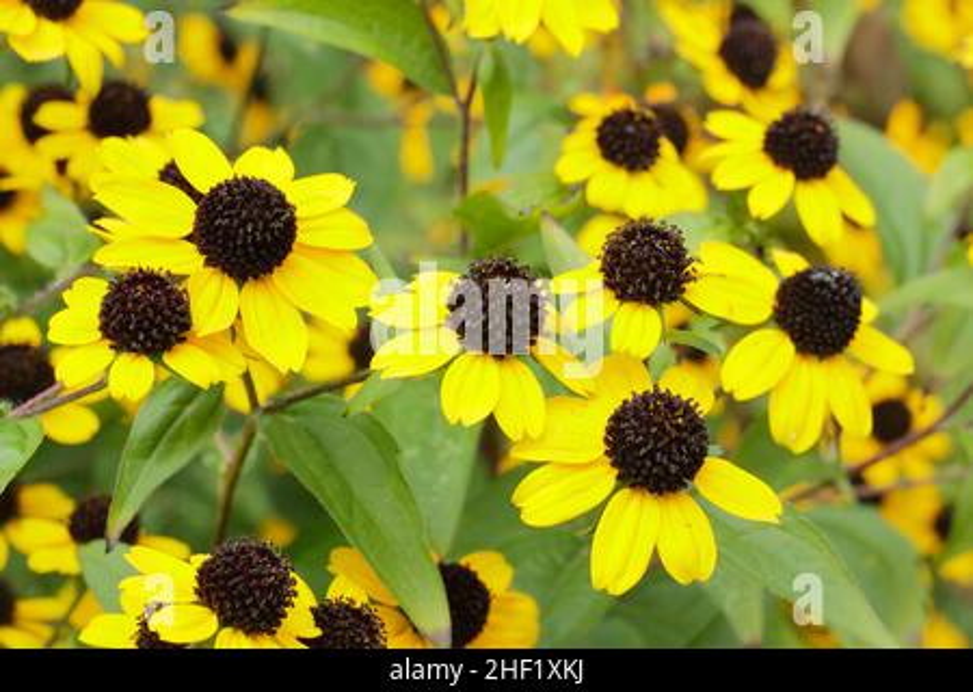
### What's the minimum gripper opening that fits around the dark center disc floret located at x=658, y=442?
14 millimeters

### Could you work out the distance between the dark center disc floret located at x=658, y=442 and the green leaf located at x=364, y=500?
42 millimeters

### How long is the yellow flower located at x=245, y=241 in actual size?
41 millimeters

